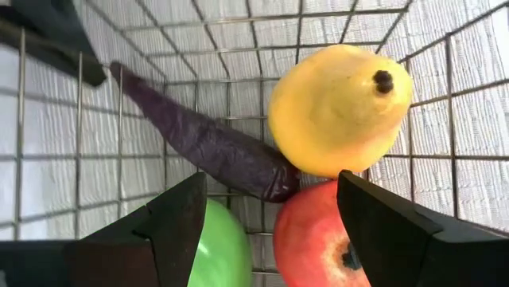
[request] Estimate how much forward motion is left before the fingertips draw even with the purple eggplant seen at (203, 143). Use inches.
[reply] approx. 2.5 in
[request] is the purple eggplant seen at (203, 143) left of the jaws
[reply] yep
